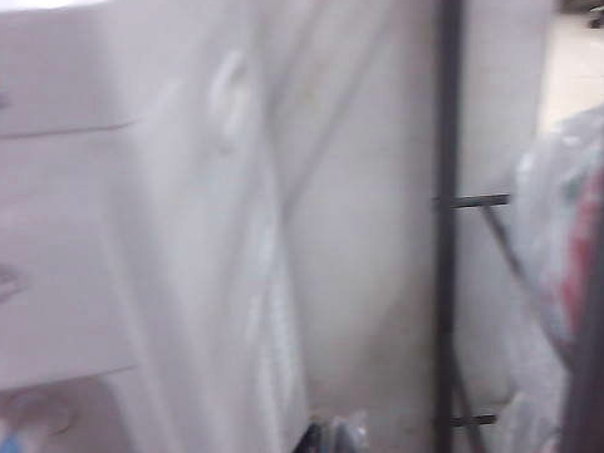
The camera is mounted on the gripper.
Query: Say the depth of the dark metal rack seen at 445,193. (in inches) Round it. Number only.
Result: 21
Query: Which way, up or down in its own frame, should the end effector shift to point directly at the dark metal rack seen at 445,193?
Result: down
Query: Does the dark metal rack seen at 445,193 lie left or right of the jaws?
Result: right
